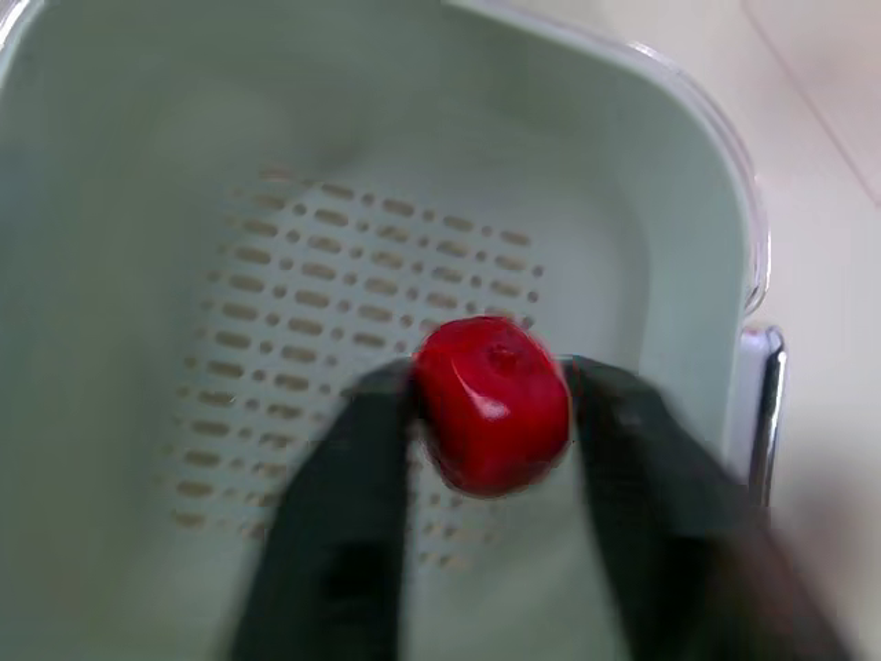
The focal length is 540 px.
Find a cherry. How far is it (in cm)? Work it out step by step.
Position in the image: (493, 404)
Edge pixels: (475, 317), (514, 490)
Size in the image = sqrt((514 - 475)^2 + (490 - 317)^2) = 177 px
Real size: about 2.9 cm
Distance from the camera = focal length * real size / size in the image = 540 * 2.9 / 177 = 8.8 cm
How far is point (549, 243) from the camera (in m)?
0.156
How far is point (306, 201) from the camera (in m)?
0.150
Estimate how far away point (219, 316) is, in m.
0.146
